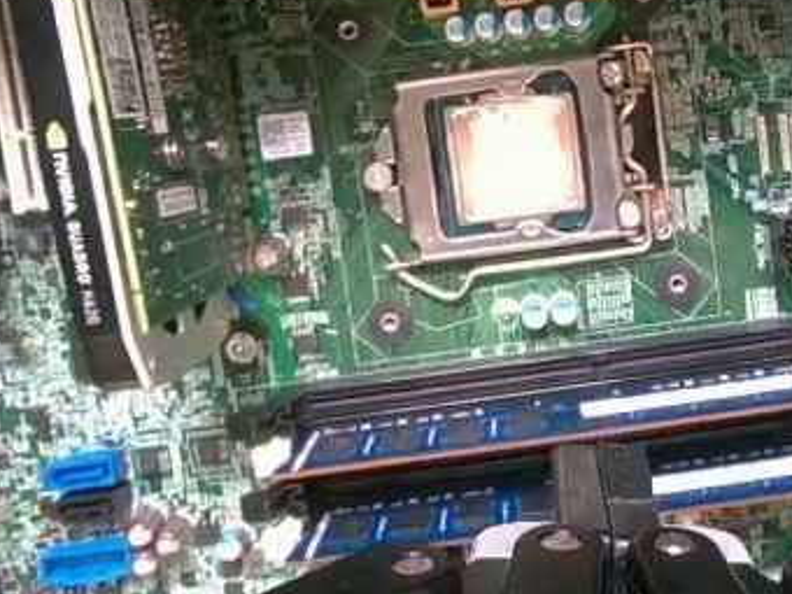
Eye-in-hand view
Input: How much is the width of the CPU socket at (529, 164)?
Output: 0.051 m
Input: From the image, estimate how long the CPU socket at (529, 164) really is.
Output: 0.072 m
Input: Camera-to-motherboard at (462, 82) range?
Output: 0.230 m
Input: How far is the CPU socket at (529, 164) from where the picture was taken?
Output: 0.231 m
